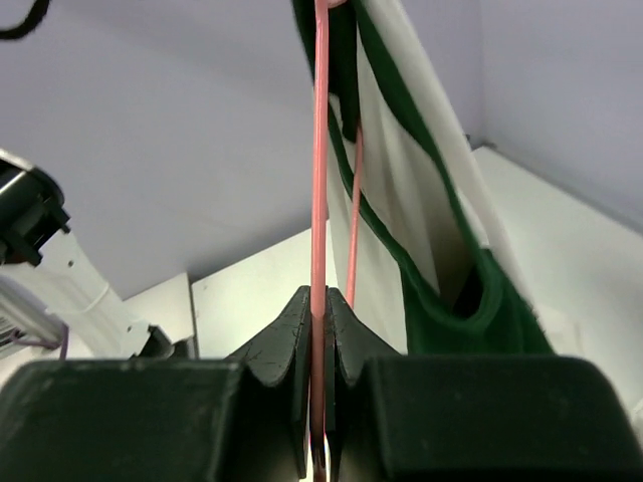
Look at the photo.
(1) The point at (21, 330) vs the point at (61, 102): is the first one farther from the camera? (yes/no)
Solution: yes
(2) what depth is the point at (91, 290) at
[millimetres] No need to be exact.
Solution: 450
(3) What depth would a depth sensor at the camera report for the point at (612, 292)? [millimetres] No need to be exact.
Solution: 531
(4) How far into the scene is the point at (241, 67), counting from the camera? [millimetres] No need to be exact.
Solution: 656
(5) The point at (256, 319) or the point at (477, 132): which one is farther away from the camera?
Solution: point at (477, 132)
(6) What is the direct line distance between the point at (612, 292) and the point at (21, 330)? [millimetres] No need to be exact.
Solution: 1032
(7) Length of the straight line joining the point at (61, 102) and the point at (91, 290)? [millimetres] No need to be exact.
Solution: 333
